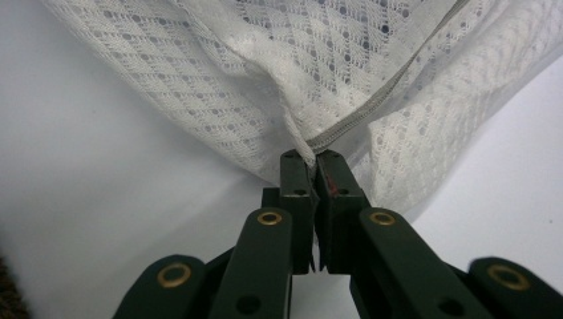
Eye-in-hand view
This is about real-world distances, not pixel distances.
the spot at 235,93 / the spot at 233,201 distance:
4.1 cm
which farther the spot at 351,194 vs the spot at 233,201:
The spot at 233,201
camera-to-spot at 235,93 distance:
9.5 cm
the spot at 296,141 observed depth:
9.2 cm
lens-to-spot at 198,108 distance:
9.2 cm
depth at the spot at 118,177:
10.7 cm
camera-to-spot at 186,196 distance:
10.8 cm
